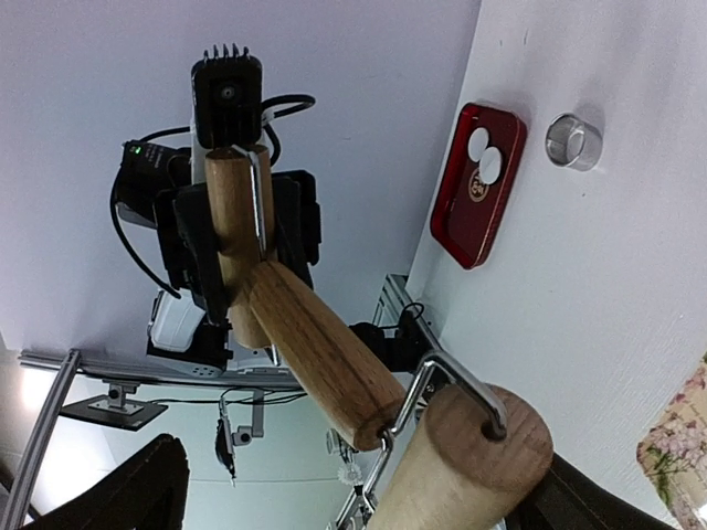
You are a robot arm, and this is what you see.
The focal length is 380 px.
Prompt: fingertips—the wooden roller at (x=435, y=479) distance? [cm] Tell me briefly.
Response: That's about 3.1 centimeters.

